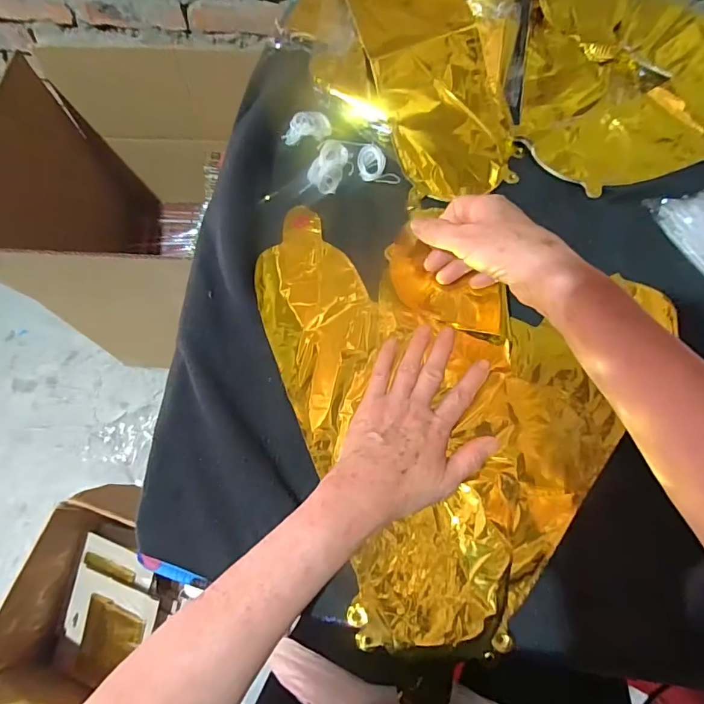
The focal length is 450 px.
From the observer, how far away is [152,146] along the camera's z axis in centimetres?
103.4

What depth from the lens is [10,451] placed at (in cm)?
107.2

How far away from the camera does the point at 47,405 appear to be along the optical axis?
1117 millimetres

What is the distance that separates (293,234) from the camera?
0.464m

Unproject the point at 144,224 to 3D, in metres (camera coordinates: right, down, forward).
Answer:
(-0.517, -0.318, 1.119)

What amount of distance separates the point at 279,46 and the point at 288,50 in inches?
0.74

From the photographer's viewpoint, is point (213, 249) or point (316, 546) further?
point (213, 249)

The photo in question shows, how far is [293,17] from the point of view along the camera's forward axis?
1.820ft

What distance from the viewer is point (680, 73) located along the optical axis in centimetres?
51.9

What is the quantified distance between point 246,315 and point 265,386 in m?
0.075

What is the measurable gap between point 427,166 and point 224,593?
17.88 inches

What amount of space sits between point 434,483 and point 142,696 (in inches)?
9.33

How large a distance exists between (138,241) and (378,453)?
1.015m

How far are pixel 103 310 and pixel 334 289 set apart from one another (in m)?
1.052

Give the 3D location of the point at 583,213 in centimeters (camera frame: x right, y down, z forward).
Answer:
(24.7, -14.8, 47.8)

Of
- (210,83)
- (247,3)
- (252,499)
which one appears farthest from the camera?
(210,83)

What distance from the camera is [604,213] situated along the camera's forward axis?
47.6cm

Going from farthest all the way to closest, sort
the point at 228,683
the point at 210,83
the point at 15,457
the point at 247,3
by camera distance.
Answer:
the point at 15,457
the point at 210,83
the point at 247,3
the point at 228,683

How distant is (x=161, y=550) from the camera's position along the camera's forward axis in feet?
1.191

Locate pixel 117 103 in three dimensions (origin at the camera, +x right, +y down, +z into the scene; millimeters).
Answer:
(-486, -516, 931)

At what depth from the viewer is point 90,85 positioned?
880mm

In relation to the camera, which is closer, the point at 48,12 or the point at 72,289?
the point at 48,12

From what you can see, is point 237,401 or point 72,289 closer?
point 237,401
